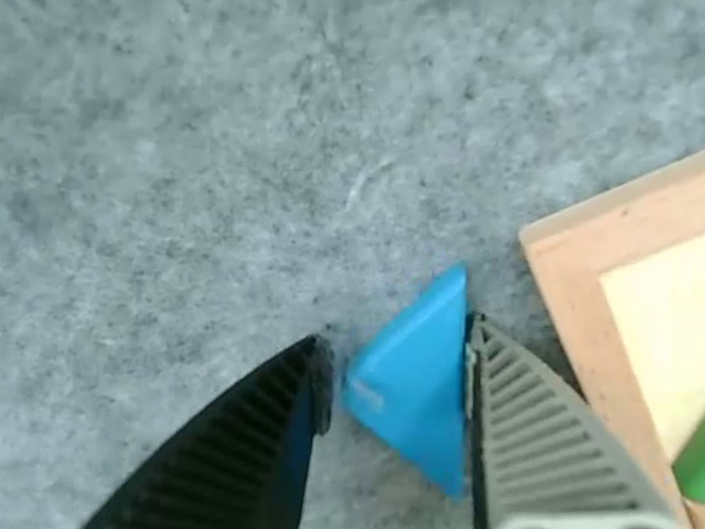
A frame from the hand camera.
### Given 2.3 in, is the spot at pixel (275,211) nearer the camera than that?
no

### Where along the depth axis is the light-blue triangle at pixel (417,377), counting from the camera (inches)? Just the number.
4.3

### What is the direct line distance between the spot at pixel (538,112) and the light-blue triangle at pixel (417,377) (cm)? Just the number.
4.7

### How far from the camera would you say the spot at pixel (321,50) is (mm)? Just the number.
93

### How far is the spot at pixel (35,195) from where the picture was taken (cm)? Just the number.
10.5

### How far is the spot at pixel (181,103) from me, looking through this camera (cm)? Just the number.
9.8

